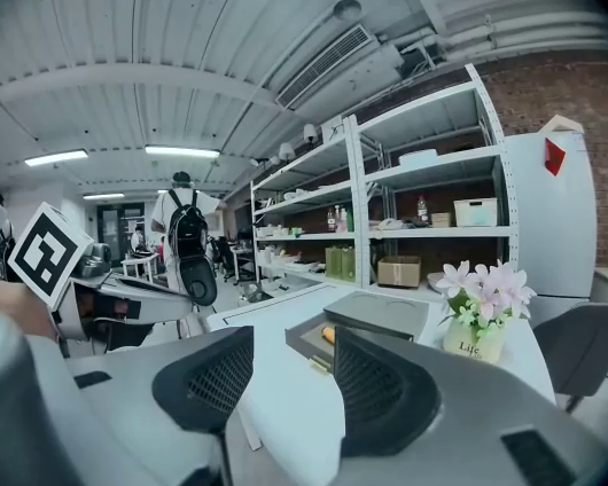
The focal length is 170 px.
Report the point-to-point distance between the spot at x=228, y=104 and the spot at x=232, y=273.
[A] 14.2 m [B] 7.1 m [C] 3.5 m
[C]
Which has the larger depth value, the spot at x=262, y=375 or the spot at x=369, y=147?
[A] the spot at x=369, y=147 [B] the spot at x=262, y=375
[A]
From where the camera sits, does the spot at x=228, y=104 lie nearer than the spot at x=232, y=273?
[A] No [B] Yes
[B]
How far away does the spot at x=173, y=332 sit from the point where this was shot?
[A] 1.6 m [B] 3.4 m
[A]
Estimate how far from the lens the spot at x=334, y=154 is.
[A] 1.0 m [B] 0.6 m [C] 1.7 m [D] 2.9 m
[C]
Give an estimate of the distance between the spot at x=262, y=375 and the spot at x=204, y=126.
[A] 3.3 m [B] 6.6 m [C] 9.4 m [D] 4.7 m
[A]
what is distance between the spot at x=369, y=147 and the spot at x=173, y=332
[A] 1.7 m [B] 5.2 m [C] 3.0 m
[C]
